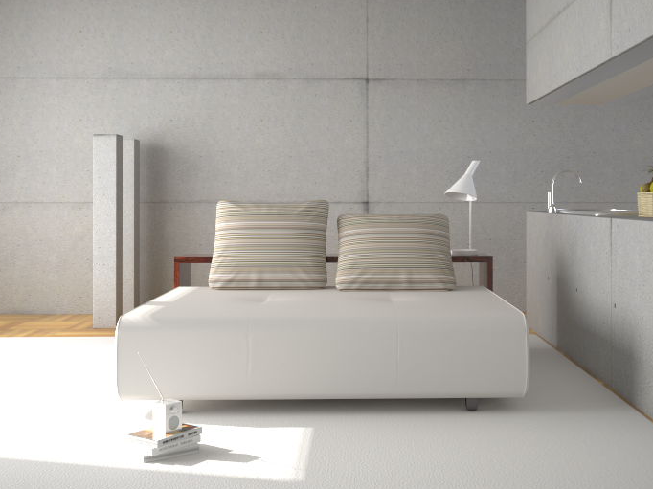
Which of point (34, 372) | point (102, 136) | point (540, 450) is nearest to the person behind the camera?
point (540, 450)

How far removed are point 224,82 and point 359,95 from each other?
133cm

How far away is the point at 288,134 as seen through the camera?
329 inches

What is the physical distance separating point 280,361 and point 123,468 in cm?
103

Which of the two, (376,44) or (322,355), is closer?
(322,355)

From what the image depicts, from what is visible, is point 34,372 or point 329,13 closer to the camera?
point 34,372

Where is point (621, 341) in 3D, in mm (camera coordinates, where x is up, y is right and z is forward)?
(-552, 1682, 4759)

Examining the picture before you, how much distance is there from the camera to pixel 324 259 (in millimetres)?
5796

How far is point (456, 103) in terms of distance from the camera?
828 centimetres

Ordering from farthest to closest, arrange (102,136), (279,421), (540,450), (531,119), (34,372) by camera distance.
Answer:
1. (531,119)
2. (102,136)
3. (34,372)
4. (279,421)
5. (540,450)

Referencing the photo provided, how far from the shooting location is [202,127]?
27.5 feet

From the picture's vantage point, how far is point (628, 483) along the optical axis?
10.9 ft

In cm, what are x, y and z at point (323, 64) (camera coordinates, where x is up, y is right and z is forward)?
(178, -3, 830)

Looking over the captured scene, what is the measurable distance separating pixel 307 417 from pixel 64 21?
557cm

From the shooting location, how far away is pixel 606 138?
824 centimetres

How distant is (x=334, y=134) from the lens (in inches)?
328

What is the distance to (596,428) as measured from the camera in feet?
13.6

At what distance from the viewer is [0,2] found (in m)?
8.38

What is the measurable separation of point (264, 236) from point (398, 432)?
2.06 metres

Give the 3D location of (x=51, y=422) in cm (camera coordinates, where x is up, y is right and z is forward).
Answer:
(-89, -138, 443)

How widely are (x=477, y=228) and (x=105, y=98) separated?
12.7ft

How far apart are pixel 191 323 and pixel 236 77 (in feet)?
14.4

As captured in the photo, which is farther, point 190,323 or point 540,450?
point 190,323
